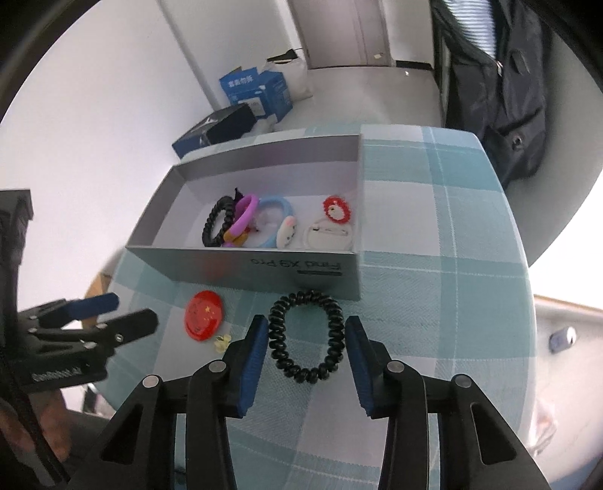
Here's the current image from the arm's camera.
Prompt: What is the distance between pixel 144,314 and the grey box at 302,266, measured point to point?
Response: ~5 in

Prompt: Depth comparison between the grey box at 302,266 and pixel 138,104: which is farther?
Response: pixel 138,104

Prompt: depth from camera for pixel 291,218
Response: ~7 in

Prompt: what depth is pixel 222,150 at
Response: ~12 in

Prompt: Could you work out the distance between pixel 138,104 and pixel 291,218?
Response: ~42 in

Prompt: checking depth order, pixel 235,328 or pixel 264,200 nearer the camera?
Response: pixel 235,328

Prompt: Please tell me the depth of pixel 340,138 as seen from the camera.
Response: ~6 in

